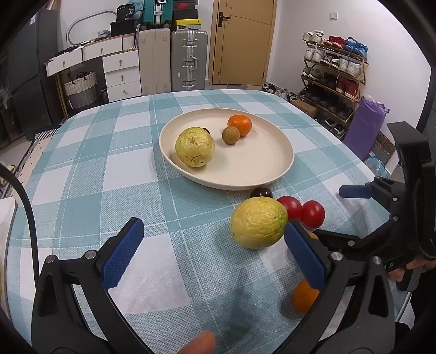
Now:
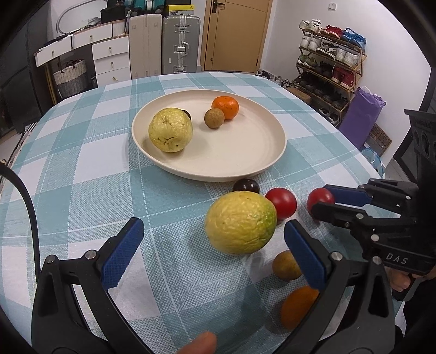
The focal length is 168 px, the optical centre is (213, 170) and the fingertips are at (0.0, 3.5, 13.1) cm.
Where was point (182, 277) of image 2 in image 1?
[210, 269]
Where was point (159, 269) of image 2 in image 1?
[190, 264]
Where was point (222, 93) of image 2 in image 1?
[236, 112]
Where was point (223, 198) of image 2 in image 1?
[245, 202]
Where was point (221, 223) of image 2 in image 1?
[245, 221]
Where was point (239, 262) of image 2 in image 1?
[258, 256]
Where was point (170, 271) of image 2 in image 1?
[199, 265]
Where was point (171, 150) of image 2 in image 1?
[196, 166]
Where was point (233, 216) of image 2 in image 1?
[255, 215]
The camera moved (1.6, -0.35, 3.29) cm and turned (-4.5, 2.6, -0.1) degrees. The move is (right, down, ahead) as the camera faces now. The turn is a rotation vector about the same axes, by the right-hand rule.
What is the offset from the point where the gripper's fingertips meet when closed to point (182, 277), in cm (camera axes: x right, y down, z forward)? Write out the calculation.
In image 1: (210, 269)
Lens distortion: too large to triangulate
Estimated depth ≈ 11.8 cm
Right of the camera ≈ -2.6 cm
Down from the camera ≈ 8.9 cm
Offset = (right, down, depth) − fingertips = (-2.6, 8.9, 11.8) − (0.0, 3.5, 13.1) = (-2.6, 5.4, -1.3) cm
Between the fingers? no
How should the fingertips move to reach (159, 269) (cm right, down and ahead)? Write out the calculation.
In image 1: (190, 264)
Lens distortion: too large to triangulate
Estimated depth ≈ 12.0 cm
Right of the camera ≈ -4.6 cm
Down from the camera ≈ 8.5 cm
Offset = (right, down, depth) − fingertips = (-4.6, 8.5, 12.0) − (0.0, 3.5, 13.1) = (-4.6, 5.0, -1.1) cm
Between the fingers? no
